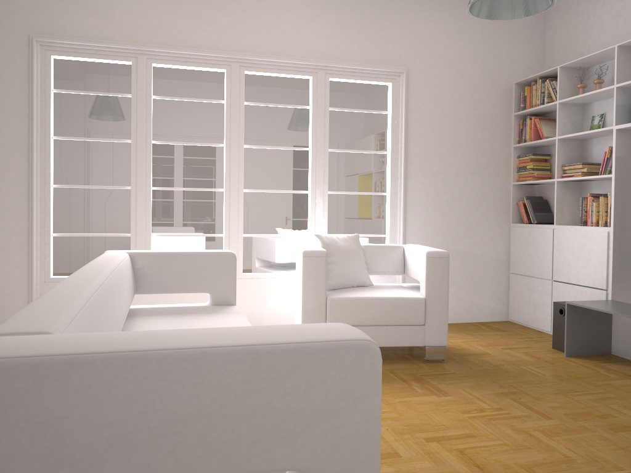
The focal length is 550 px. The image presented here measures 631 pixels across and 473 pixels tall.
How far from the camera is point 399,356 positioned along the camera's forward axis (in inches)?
167

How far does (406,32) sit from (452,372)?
3.27 m

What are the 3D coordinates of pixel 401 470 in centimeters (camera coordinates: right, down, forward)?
(37, 106, 235)

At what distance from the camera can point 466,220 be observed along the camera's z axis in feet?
18.2

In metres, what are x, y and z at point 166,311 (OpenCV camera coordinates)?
(-0.86, 0.50, 3.13)

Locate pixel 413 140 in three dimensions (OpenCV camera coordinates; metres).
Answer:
(0.96, -0.84, 5.38)

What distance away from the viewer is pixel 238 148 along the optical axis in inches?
194

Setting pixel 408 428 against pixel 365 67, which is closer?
pixel 408 428

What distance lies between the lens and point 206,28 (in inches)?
190

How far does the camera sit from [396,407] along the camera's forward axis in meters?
3.12

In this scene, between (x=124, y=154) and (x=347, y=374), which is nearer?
(x=347, y=374)

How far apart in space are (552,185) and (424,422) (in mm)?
3479

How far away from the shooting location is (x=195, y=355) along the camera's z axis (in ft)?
3.35

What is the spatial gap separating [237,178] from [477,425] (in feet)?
9.77

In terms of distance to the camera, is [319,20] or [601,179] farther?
[319,20]

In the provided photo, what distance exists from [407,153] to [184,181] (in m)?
2.15

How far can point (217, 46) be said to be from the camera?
4.86m

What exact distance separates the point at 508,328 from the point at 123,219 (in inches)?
147

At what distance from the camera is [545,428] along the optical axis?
2839mm

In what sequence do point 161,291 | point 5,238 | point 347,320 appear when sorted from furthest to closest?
point 5,238
point 347,320
point 161,291

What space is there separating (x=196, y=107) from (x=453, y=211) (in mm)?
2695

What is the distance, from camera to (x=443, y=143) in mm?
5468

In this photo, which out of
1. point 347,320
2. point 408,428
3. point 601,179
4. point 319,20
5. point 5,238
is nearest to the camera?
point 408,428
